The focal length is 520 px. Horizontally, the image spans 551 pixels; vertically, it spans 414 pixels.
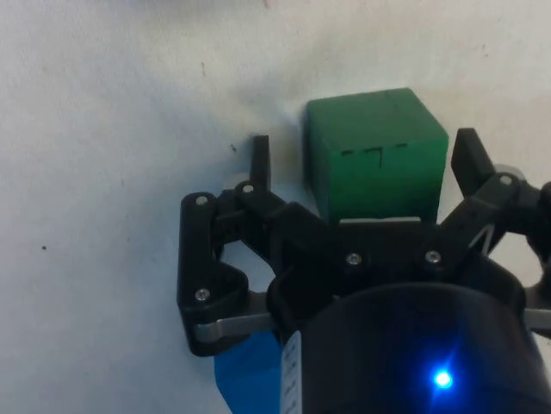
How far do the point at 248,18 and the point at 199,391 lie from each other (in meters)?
0.247

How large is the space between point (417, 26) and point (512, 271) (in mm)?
179

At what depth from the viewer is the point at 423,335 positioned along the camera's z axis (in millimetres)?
111

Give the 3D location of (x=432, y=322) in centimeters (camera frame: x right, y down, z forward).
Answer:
(3.4, 2.3, 11.4)

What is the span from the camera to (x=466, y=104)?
25.6cm

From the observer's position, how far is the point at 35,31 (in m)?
0.211

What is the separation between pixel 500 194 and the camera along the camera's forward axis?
0.173 m

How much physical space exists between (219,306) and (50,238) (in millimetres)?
156

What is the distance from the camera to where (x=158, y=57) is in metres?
0.223

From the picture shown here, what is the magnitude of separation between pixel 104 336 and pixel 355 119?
20.2 centimetres

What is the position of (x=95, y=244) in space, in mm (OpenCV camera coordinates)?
(-95, 15, 275)

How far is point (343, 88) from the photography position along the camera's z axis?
242 millimetres

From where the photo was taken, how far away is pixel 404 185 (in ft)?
0.699

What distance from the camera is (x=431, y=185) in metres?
0.214

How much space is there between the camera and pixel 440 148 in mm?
204

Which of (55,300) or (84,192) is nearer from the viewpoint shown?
(84,192)

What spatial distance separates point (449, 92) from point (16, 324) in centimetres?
26.5

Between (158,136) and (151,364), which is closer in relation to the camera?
(158,136)

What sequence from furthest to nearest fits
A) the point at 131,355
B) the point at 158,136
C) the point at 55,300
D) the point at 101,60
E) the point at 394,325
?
the point at 131,355
the point at 55,300
the point at 158,136
the point at 101,60
the point at 394,325

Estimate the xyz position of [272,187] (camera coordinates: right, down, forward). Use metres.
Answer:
(-0.002, -0.015, 0.268)

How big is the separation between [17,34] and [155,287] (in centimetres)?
14.6

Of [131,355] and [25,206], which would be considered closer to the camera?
[25,206]

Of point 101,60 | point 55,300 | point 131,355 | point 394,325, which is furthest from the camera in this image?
point 131,355
